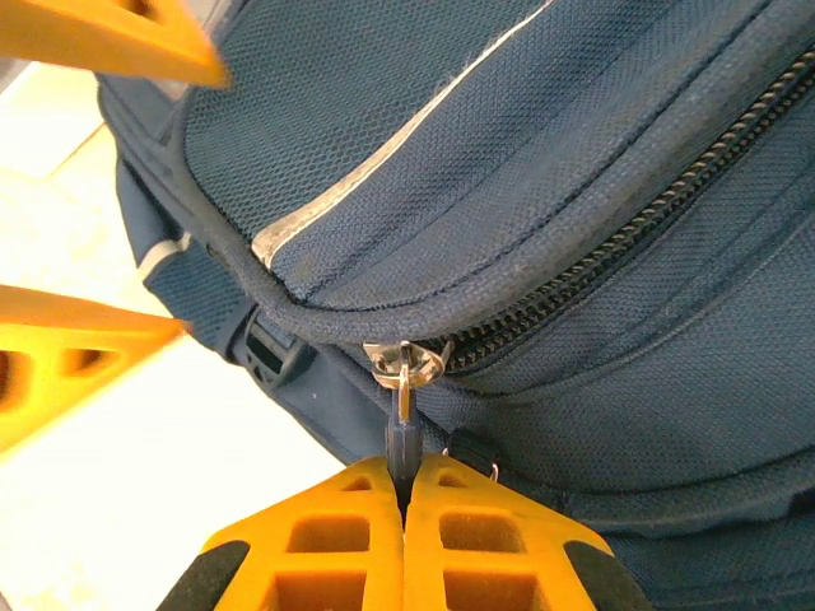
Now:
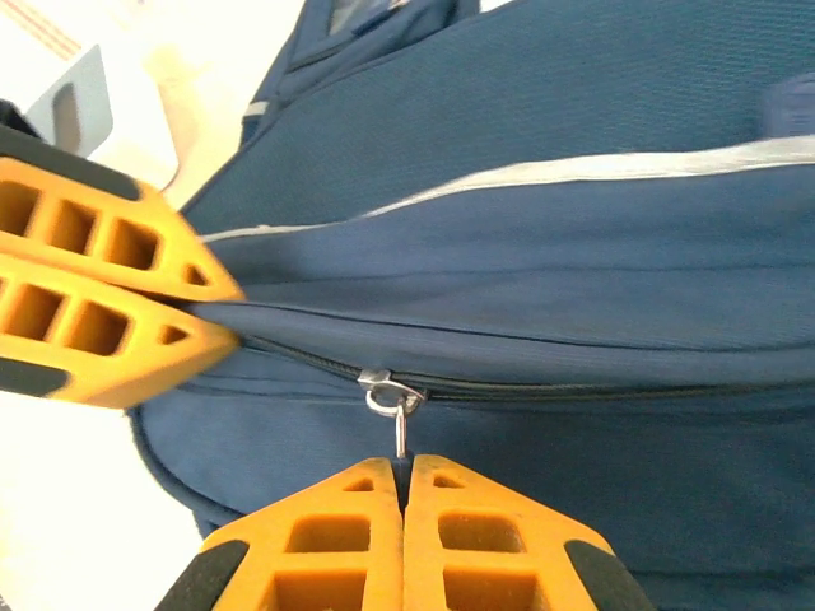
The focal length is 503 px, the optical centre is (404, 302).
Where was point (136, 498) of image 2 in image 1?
[89, 441]
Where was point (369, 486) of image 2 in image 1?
on the gripper
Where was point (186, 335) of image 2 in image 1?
moved
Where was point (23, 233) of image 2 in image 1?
out of view
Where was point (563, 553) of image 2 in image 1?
on the gripper
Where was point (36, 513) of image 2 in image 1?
out of view
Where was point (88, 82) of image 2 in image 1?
out of view
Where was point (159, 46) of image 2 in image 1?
out of view
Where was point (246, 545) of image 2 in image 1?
on the gripper
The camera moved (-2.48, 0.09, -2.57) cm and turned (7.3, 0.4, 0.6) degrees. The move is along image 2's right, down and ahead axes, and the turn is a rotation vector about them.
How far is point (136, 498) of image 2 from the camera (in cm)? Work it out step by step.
Same point in image 1: (89, 441)
Lens distortion: small
Without the rotation = (89, 441) rotated by (-7.3, -0.4, -0.6) degrees = (71, 517)
Shift in x = 71 - 136 = -65 px
Pixels from centre = 71 - 404 = -333 px
Depth = (focal length * move right - pixels from centre * move ahead) / shift = (503 * (-2.48) - (-333) * (-2.57)) / (-65) = (-1247.44 - 855.81) / (-65) = -2103.25 / (-65) = 32.4 cm
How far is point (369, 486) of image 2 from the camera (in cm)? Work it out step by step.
Same point in image 1: it moves with the camera, so can't triangulate
Depth ~ 8.1 cm
